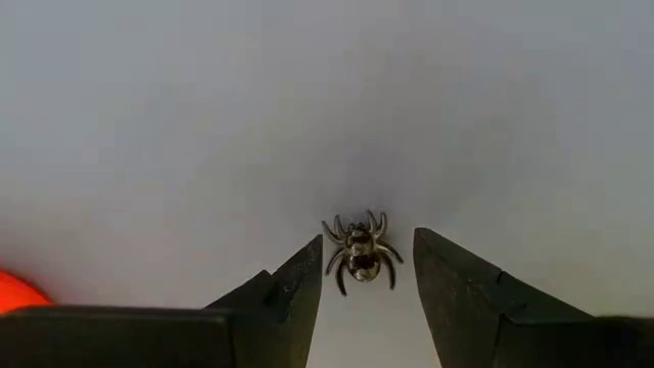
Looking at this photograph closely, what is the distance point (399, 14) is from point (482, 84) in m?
0.035

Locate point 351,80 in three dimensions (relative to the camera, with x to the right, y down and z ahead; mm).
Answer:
(7, -36, 110)

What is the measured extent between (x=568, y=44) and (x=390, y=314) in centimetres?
11.3

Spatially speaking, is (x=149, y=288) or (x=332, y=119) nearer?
(x=332, y=119)

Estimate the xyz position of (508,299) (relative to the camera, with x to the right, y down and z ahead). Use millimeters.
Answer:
(34, 21, 62)

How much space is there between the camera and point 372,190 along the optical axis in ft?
0.392

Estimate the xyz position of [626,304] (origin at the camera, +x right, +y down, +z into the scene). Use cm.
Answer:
(11.2, 4.4, 12.4)

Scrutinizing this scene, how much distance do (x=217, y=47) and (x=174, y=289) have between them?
3.89 inches

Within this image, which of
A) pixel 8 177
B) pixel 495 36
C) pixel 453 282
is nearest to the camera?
pixel 453 282

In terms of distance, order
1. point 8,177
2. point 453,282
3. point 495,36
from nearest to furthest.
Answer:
point 453,282 → point 495,36 → point 8,177

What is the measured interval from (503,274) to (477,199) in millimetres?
49

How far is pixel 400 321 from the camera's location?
13.4cm

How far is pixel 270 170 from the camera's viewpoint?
121 mm

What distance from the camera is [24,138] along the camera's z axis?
12.7cm

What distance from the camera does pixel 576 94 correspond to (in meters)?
0.105

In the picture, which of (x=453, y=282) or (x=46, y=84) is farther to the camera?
(x=46, y=84)

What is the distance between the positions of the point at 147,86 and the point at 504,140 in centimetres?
12.5

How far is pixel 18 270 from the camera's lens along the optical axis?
14.4 centimetres

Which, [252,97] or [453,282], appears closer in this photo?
[453,282]

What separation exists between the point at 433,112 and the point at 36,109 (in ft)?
0.478

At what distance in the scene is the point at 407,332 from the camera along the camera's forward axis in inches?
5.34

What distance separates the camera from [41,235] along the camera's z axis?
138mm

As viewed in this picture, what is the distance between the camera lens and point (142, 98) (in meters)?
0.118
